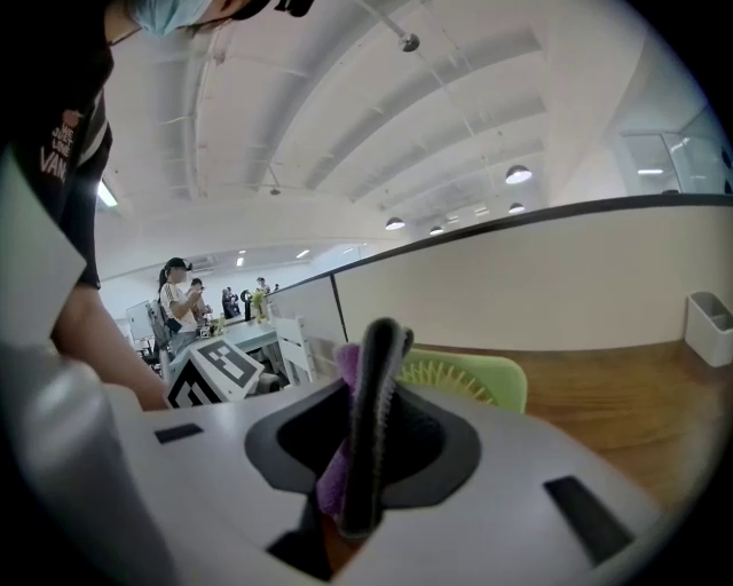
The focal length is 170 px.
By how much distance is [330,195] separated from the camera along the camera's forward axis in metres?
4.290

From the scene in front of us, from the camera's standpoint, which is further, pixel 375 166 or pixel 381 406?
pixel 375 166

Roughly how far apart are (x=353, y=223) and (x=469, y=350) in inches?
203.29

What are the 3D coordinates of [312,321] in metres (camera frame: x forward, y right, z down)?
(0.931, -0.327, 0.160)

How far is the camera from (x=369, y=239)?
529.9 cm

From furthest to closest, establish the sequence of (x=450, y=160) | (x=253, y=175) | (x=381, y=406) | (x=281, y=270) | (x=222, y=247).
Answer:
(x=281, y=270)
(x=450, y=160)
(x=222, y=247)
(x=253, y=175)
(x=381, y=406)

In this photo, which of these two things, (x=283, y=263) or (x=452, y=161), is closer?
(x=452, y=161)

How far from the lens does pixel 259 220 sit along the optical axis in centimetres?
340.2

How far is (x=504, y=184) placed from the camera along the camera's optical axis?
3.809 metres

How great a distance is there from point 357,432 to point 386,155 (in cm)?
439.2

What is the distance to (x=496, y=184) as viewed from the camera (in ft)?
12.640

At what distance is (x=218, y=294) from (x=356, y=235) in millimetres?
4722

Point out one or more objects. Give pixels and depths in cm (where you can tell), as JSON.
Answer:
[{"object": "cloth", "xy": [335, 464]}, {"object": "fan", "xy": [483, 379], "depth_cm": 9.7}]

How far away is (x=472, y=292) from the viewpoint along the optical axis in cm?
34.5

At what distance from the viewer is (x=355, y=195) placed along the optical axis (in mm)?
4566

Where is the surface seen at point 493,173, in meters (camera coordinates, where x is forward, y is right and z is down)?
(3.451, 3.257, -3.171)

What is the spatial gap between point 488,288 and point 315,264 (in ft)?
20.228

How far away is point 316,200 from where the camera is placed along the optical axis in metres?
4.229
